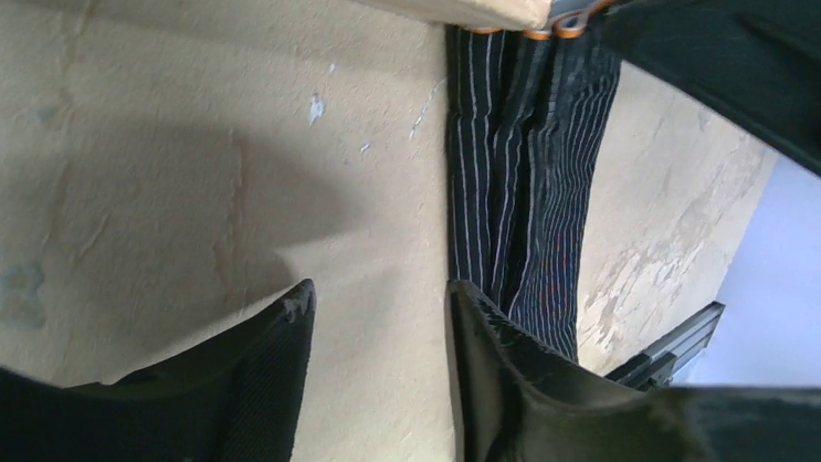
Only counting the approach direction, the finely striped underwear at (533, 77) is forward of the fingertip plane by 73 mm.
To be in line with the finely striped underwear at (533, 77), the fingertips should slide 52 mm right.
